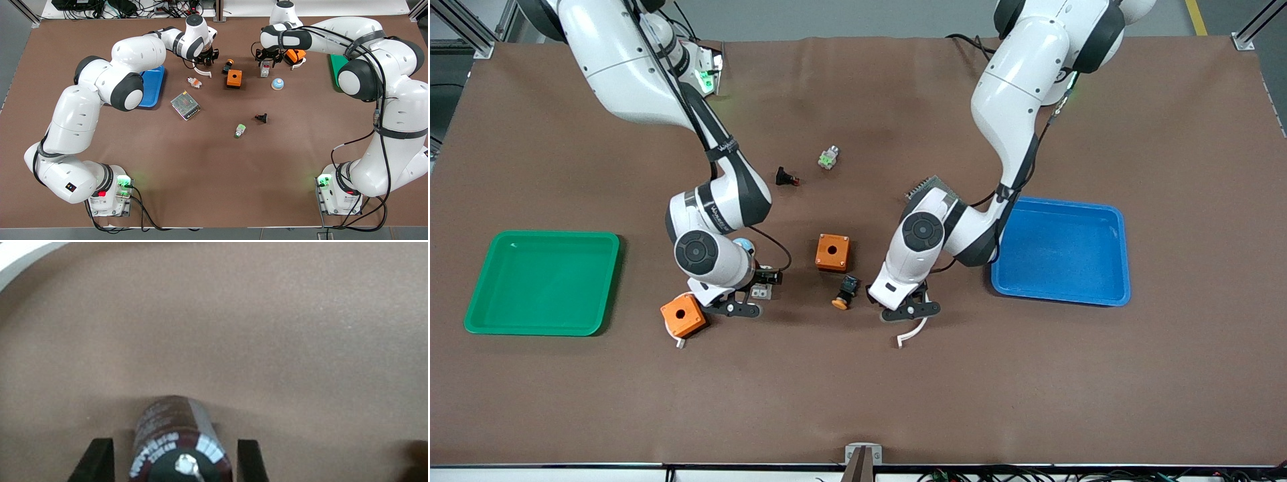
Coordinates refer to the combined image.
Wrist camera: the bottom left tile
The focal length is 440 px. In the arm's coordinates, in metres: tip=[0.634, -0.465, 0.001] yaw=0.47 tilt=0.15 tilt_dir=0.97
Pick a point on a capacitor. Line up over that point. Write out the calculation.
Capacitor: pixel (176, 458)
Where the gripper would land: (173, 479)
Gap right in the picture ≈ -0.002 m
Gap up in the picture ≈ 0.023 m
Picture right, in the arm's axes = (cos(yaw), sin(yaw)) = (cos(0.47), sin(0.47)) = (0.892, 0.453)
Picture up, in the arm's axes = (-sin(yaw), cos(yaw)) = (-0.453, 0.892)
Move = gap right × picture right + gap up × picture up = -0.002 × (0.892, 0.453) + 0.023 × (-0.453, 0.892) = (-0.012, 0.020) m
Target = tip + move = (0.634, -0.465) + (-0.012, 0.020) = (0.622, -0.445) m
Distance to move = √((-0.012)² + 0.020²) = 0.023 m
Lined up before moving (within 0.02 m)? 0.023 ≥ 0.02, so no
